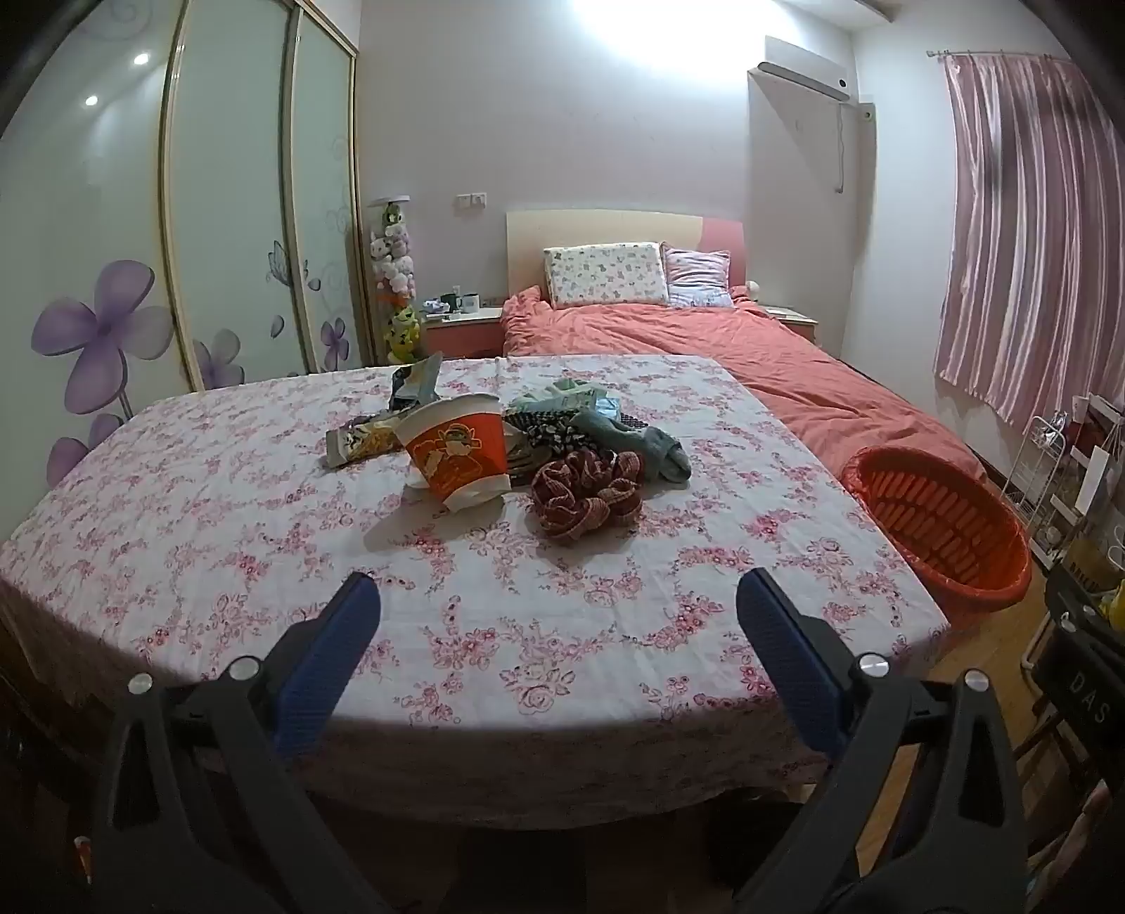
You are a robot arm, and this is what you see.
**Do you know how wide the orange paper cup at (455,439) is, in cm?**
7.4

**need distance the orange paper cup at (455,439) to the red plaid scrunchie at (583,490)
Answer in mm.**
108

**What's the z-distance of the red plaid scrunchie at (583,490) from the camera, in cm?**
34.0

